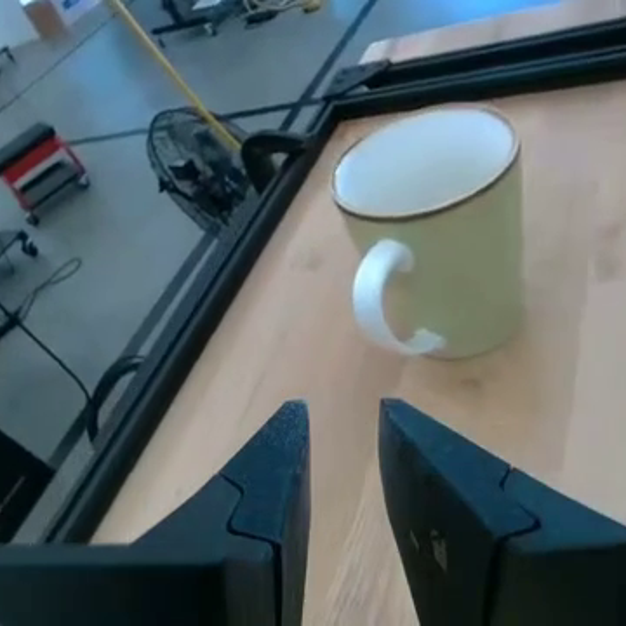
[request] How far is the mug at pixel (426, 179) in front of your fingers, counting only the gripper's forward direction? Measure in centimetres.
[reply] 17.8
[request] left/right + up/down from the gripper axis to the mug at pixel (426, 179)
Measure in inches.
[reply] right: 2.2 and up: 1.0
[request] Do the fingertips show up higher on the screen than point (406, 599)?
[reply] yes
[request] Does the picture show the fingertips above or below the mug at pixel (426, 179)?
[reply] below
